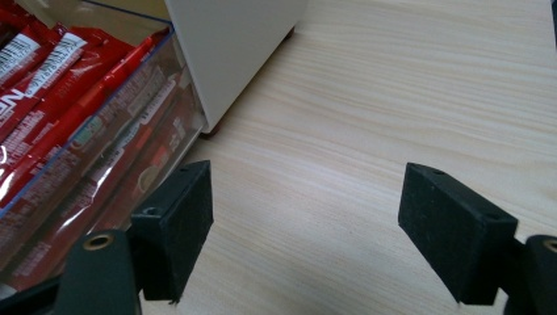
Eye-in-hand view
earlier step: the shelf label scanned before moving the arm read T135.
1. I need to know which of pixel <311, 148> and pixel <47, 159> is farther from the camera. Tell me briefly.
Pixel <311, 148>, I'd say.
2. Estimate depth: pixel <208, 100>. Tell me briefly.
About 15.4 cm from the camera.
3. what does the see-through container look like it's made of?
it looks like clear plastic.
4. Need the farther of the point seen at <230, 45> and the point seen at <99, 150> from the camera. Answer in a sentence.
I think the point seen at <230, 45>.
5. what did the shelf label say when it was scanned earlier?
T135
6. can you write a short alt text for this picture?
a robot gripper's two dark fingers over a pale wood-grain surface, with red wrapped packets in a clear container on the left.
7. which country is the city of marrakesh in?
morocco
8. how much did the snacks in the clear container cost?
i can't tell the price from this photo.
